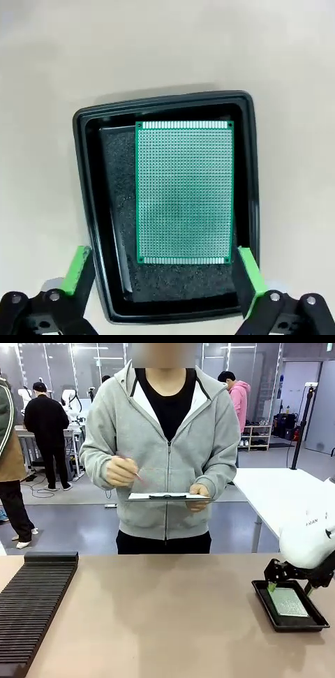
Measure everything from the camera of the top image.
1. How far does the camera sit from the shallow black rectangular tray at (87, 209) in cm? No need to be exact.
19 centimetres.
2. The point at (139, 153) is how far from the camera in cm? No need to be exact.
Roughly 20 centimetres.
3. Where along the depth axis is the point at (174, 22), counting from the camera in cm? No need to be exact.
Roughly 21 centimetres.
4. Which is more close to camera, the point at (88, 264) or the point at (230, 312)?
I'd say the point at (88, 264).
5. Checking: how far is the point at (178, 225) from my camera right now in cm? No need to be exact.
The camera is 21 centimetres from the point at (178, 225).
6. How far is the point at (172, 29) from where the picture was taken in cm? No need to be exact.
I'd estimate 21 centimetres.
